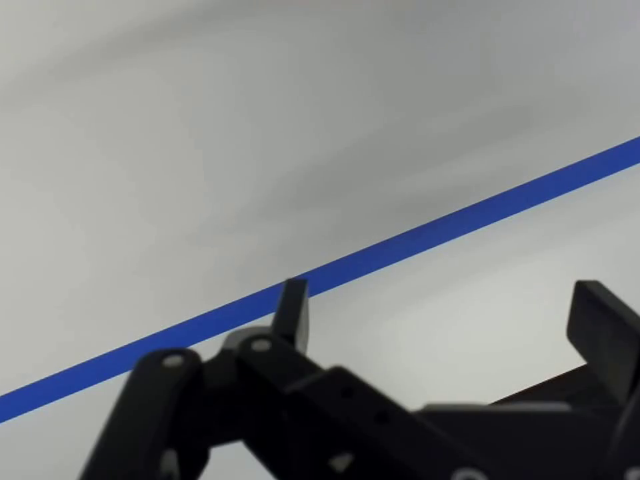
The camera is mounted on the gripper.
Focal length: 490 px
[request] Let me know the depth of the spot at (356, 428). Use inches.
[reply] The depth is 3.2 inches.
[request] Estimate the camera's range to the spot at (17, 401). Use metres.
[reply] Roughly 0.354 metres.
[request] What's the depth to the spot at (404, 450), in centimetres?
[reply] Around 7.4 centimetres.
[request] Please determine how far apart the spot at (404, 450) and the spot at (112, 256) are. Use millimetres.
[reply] Approximately 264 millimetres.
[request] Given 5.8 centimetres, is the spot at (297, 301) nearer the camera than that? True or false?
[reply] false
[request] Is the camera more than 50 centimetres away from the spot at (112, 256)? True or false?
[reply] false
